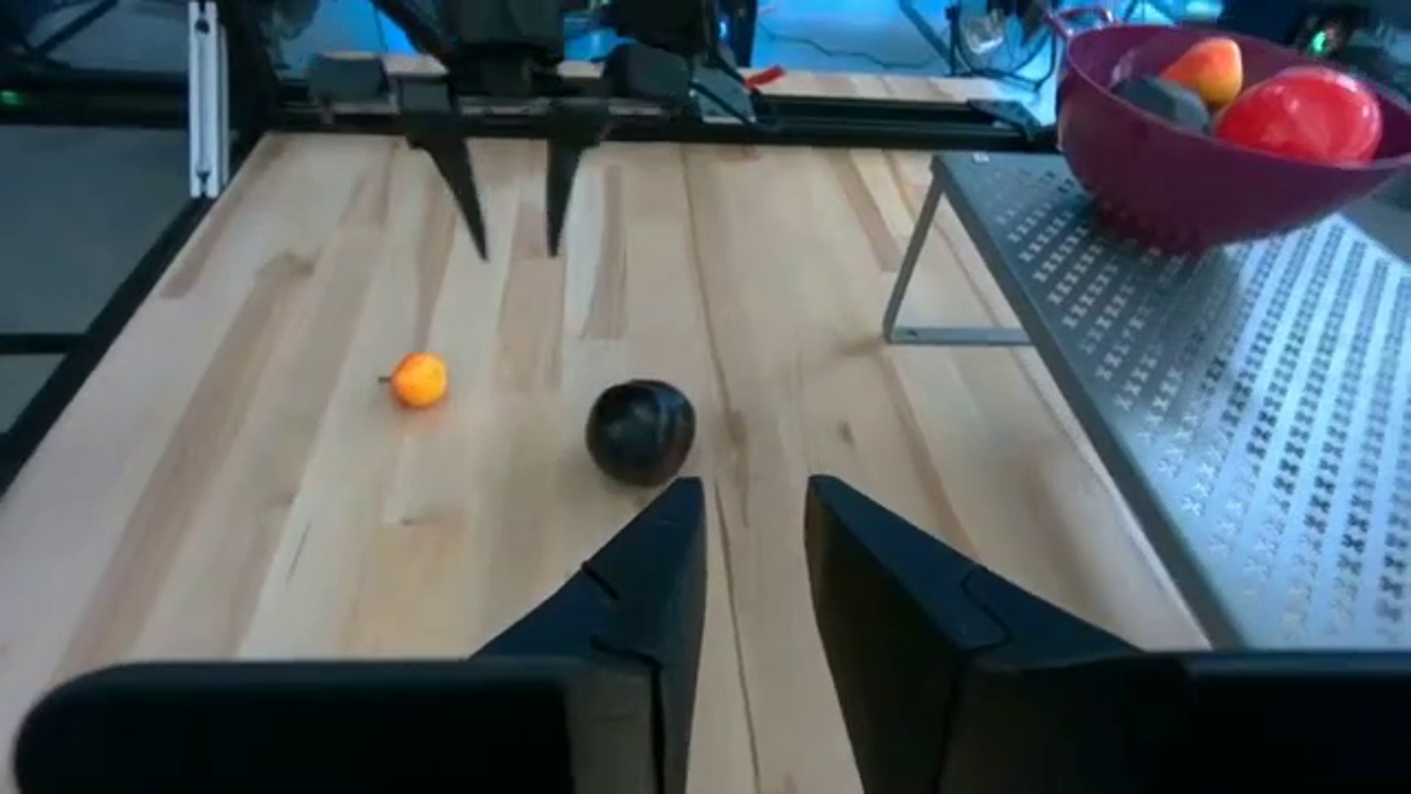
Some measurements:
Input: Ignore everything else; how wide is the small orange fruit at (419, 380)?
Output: 3.4 centimeters.
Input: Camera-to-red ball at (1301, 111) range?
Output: 28.7 centimeters.
